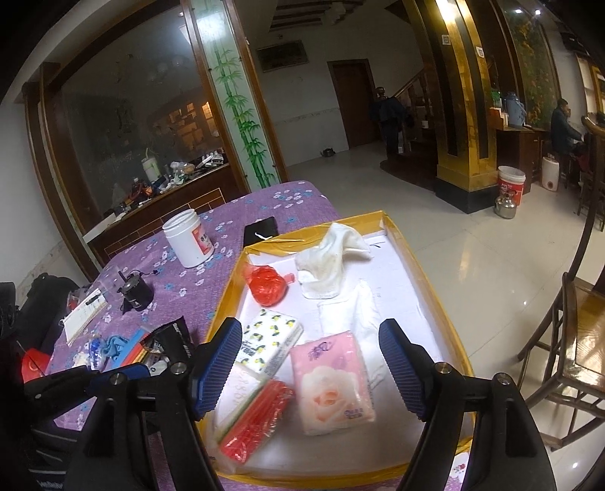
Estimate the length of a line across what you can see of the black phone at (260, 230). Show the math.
True size ~ 8.1 cm
Opposite edges: (243, 236), (277, 225)
Size in the image = sqrt((277 - 243)**2 + (236 - 225)**2) = 36 px
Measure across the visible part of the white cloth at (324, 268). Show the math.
True size ~ 10.2 cm
Opposite edges: (301, 289), (361, 236)
Size in the image = sqrt((361 - 301)**2 + (289 - 236)**2) = 80 px
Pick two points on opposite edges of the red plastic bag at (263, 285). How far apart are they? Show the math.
True size ~ 4.6 cm
Opposite edges: (253, 297), (277, 272)
Size in the image = sqrt((277 - 253)**2 + (297 - 272)**2) = 35 px
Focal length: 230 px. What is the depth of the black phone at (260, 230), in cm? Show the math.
Distance = focal length * true size / size in the image = 230 * 8.1 / 36 = 51.8 cm
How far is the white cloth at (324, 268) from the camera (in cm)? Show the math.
Distance = focal length * true size / size in the image = 230 * 10.2 / 80 = 29.3 cm
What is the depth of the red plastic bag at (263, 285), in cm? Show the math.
Distance = focal length * true size / size in the image = 230 * 4.6 / 35 = 30.2 cm
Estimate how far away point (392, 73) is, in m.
3.59
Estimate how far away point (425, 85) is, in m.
2.44
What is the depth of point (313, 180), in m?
3.25
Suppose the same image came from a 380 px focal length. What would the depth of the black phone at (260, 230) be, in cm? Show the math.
Distance = focal length * true size / size in the image = 380 * 8.1 / 36 = 85.5 cm
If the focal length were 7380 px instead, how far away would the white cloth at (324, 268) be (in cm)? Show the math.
Distance = focal length * true size / size in the image = 7380 * 10.2 / 80 = 941.0 cm
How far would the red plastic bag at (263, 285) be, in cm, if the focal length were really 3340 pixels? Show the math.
Distance = focal length * true size / size in the image = 3340 * 4.6 / 35 = 439.0 cm
